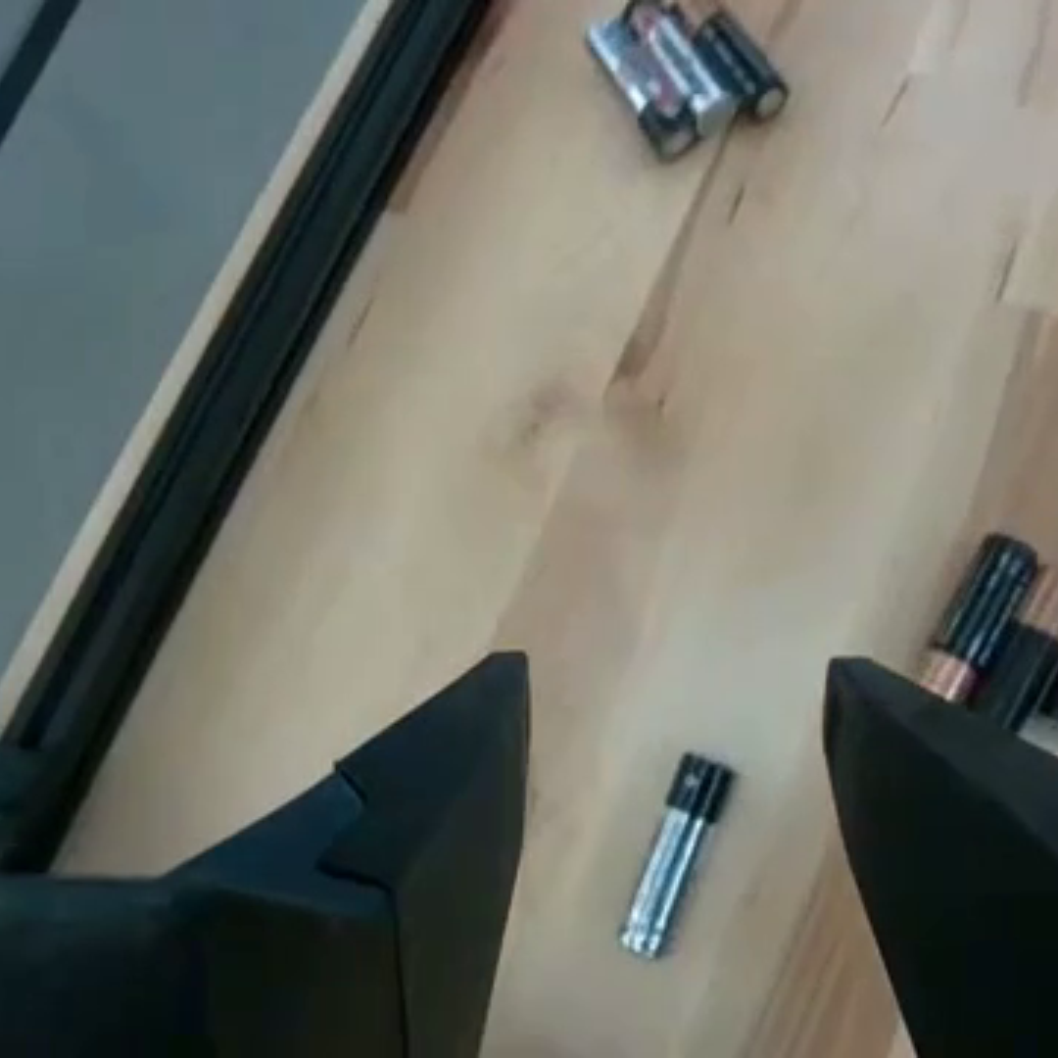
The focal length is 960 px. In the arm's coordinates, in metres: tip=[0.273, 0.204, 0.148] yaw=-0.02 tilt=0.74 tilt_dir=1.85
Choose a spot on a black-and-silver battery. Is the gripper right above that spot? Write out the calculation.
Black-and-silver battery: pixel (697, 792)
Spot straight below the gripper: (794, 802)
Gap right in the picture ≈ -0.023 m
Gap up in the picture ≈ 0.003 m
Picture right, in the arm's axes = (cos(yaw), sin(yaw)) = (cos(-0.02), sin(-0.02)) = (1.000, -0.020)
Picture up, in the arm's axes = (-sin(yaw), cos(yaw)) = (0.020, 1.000)
Move = gap right · picture right + gap up · picture up = -0.023 · (1.000, -0.020) + 0.003 · (0.020, 1.000) = (-0.023, 0.003) m
Goal = tip + move = (0.273, 0.204) + (-0.023, 0.003) = (0.250, 0.207) m
Distance to move = √((-0.023)² + 0.003²) = 0.023 m
Lined up (within 0.02 m)? 0.023 ≥ 0.02, so no
